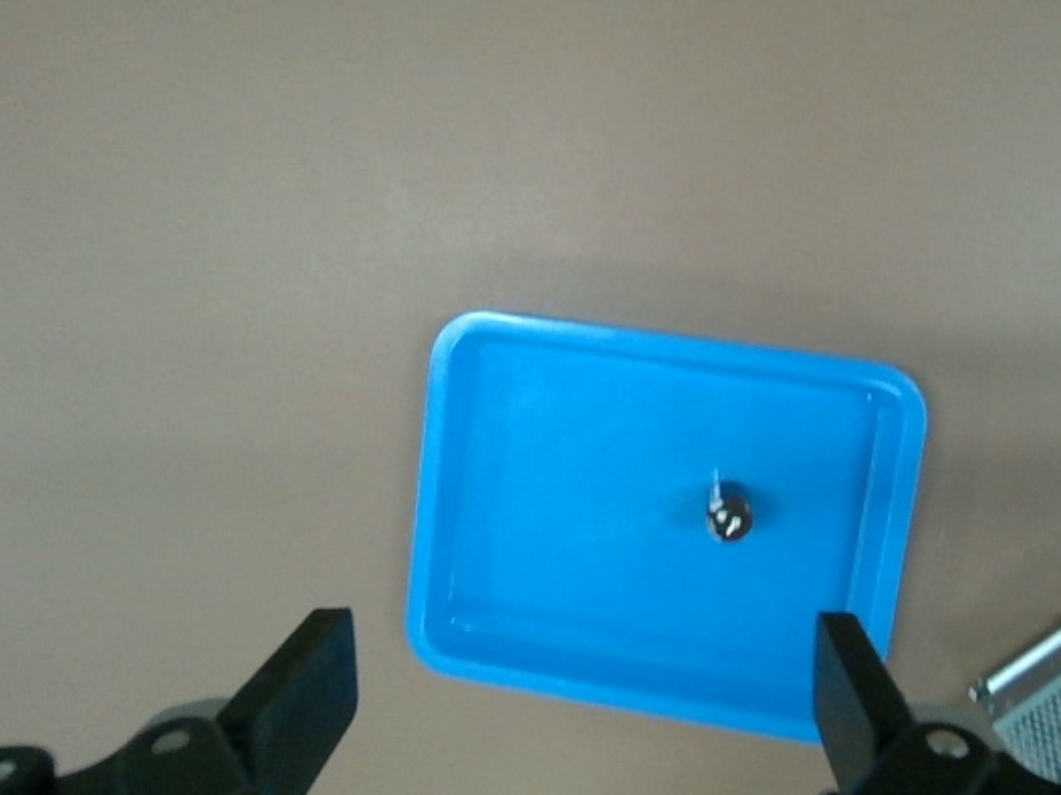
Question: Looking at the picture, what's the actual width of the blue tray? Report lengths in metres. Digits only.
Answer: 0.334

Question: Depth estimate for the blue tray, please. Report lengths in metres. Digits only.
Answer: 0.571

